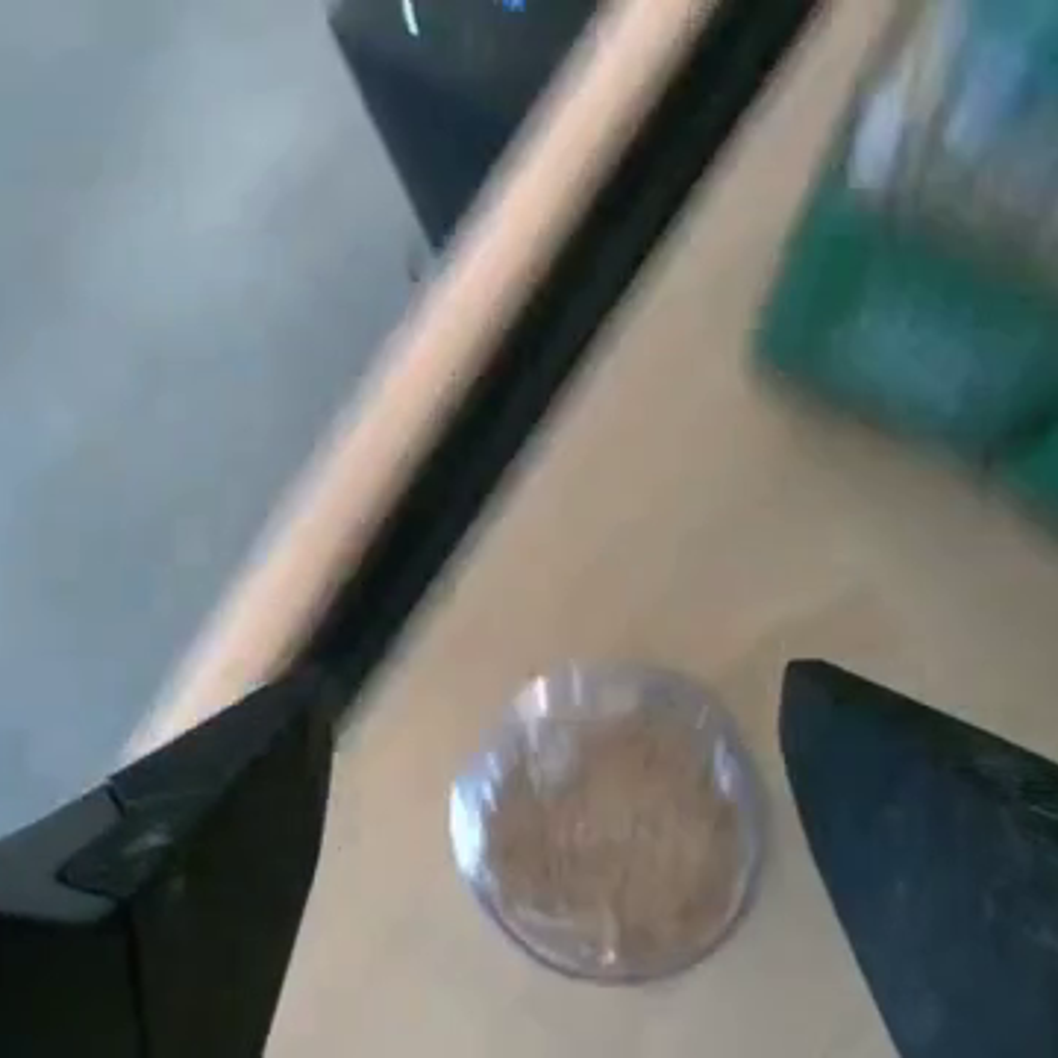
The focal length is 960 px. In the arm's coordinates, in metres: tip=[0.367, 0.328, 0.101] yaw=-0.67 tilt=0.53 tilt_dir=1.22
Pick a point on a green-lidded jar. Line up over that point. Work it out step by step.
Green-lidded jar: pixel (936, 342)
Where the gripper would land: (582, 696)
Error right in the image ≈ 0.052 m
Error up in the image ≈ 0.049 m
Image right, in the arm's axes = (cos(yaw), sin(yaw)) = (cos(-0.67), sin(-0.67)) = (0.784, -0.621)
Image up, in the arm's axes = (-sin(yaw), cos(yaw)) = (0.621, 0.784)
Move = error right × image right + error up × image up = 0.052 × (0.784, -0.621) + 0.049 × (0.621, 0.784) = (0.071, 0.006) m
New position = tip + move = (0.367, 0.328) + (0.071, 0.006) = (0.438, 0.334) m
Distance to move = √(0.071² + 0.006²) = 0.071 m
Lined up before moving (within 0.02 m)? 0.071 ≥ 0.02, so no
